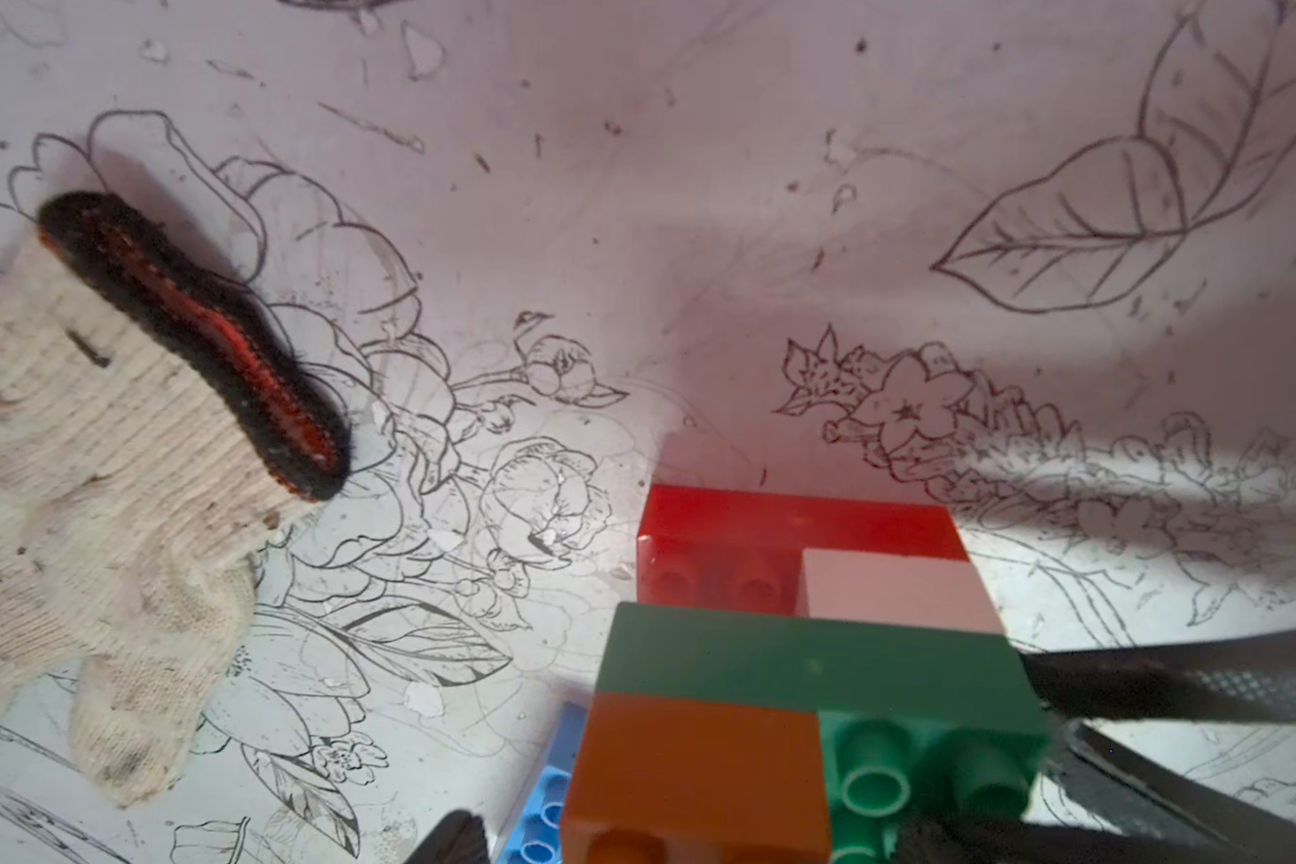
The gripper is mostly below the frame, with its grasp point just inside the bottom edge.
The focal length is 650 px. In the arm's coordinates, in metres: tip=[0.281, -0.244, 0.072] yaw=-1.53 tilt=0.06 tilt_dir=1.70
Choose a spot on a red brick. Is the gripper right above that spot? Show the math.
Red brick: pixel (793, 527)
Where the gripper would land: (697, 853)
Error right in the image ≈ 0.016 m
Error up in the image ≈ 0.022 m
Image right, in the arm's axes = (cos(yaw), sin(yaw)) = (cos(-1.53), sin(-1.53)) = (0.041, -0.999)
Image up, in the arm's axes = (-sin(yaw), cos(yaw)) = (0.999, 0.041)
Move = error right * image right + error up * image up = 0.016 * (0.041, -0.999) + 0.022 * (0.999, 0.041) = (0.023, -0.015) m
Goal = tip + move = (0.281, -0.244) + (0.023, -0.015) = (0.304, -0.259) m
Distance to move = sqrt(0.023^2 + (-0.015)^2) = 0.027 m
Lined up (within 0.02 m)? 0.027 >= 0.02, so no
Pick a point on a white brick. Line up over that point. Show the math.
White brick: pixel (893, 591)
Where the gripper would land: (697, 853)
Error right in the image ≈ 0.032 m
Error up in the image ≈ 0.023 m
Image right, in the arm's axes = (cos(yaw), sin(yaw)) = (cos(-1.53), sin(-1.53)) = (0.041, -0.999)
Image up, in the arm's axes = (-sin(yaw), cos(yaw)) = (0.999, 0.041)
Move = error right * image right + error up * image up = 0.032 * (0.041, -0.999) + 0.023 * (0.999, 0.041) = (0.024, -0.031) m
Goal = tip + move = (0.281, -0.244) + (0.024, -0.031) = (0.305, -0.275) m
Distance to move = sqrt(0.024^2 + (-0.031)^2) = 0.039 m
Already lined up (within 0.02 m)? 0.039 >= 0.02, so no
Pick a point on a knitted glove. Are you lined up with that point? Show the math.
Knitted glove: pixel (28, 478)
Where the gripper would land: (697, 853)
Error right in the image ≈ -0.149 m
Error up in the image ≈ 0.025 m
Image right, in the arm's axes = (cos(yaw), sin(yaw)) = (cos(-1.53), sin(-1.53)) = (0.041, -0.999)
Image up, in the arm's axes = (-sin(yaw), cos(yaw)) = (0.999, 0.041)
Move = error right * image right + error up * image up = -0.149 * (0.041, -0.999) + 0.025 * (0.999, 0.041) = (0.019, 0.150) m
Goal = tip + move = (0.281, -0.244) + (0.019, 0.150) = (0.300, -0.094) m
Distance to move = sqrt(0.019^2 + 0.150^2) = 0.151 m
Lined up (within 0.02 m)? 0.151 >= 0.02, so no
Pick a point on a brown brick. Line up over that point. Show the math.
Brown brick: pixel (693, 787)
Where the gripper would land: (697, 853)
Error right in the image ≈ 0.000 m
Error up in the image ≈ 0.022 m
Image right, in the arm's axes = (cos(yaw), sin(yaw)) = (cos(-1.53), sin(-1.53)) = (0.041, -0.999)
Image up, in the arm's axes = (-sin(yaw), cos(yaw)) = (0.999, 0.041)
Move = error right * image right + error up * image up = 0.000 * (0.041, -0.999) + 0.022 * (0.999, 0.041) = (0.022, 0.001) m
Goal = tip + move = (0.281, -0.244) + (0.022, 0.001) = (0.303, -0.243) m
Distance to move = sqrt(0.022^2 + 0.001^2) = 0.022 m
Already lined up (within 0.02 m)? 0.022 >= 0.02, so no
